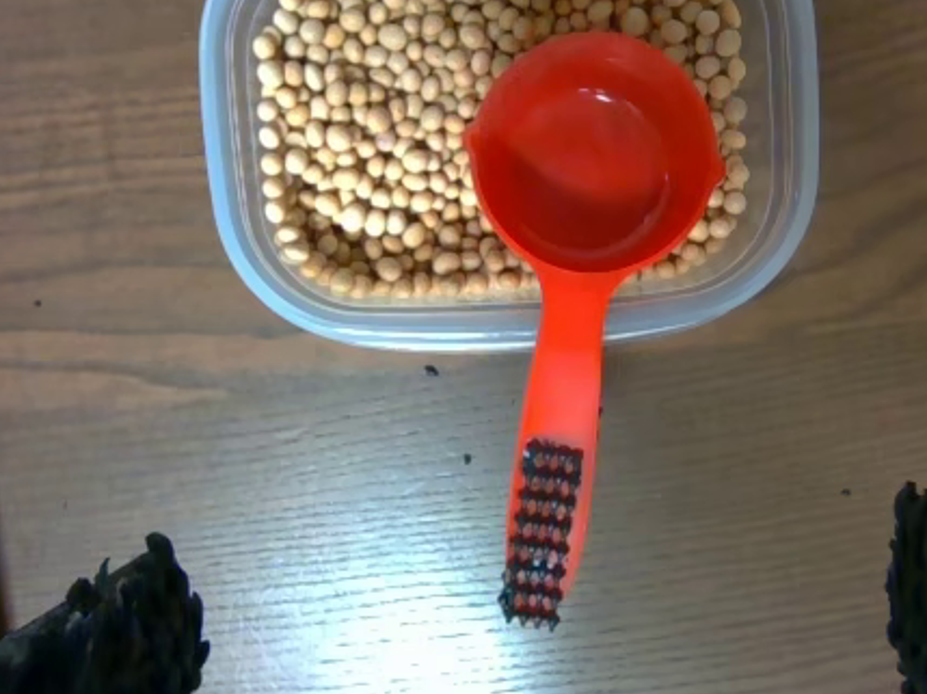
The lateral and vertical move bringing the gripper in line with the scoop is 0.022 meters right and 0.031 meters up.
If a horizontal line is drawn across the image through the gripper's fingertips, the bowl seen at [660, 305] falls above it.
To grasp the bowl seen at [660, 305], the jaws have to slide right.
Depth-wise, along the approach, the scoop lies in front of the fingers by 0.123 meters.
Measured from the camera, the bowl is 0.197 meters away.
